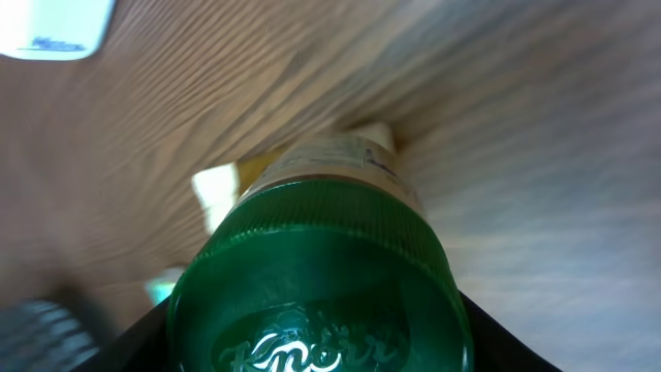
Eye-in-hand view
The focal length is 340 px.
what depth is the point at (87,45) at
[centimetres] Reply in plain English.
The point at (87,45) sits 24.8 cm from the camera.
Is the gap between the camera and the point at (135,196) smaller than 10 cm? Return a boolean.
False
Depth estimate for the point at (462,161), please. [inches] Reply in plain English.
Looking through the camera, the point at (462,161) is about 6.3 in away.
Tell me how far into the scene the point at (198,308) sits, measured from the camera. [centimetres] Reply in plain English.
Along the camera's viewing axis, the point at (198,308) is 6.7 cm out.
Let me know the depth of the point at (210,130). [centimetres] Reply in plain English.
The camera sees the point at (210,130) at a depth of 23.6 cm.
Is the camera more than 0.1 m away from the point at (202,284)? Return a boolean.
False
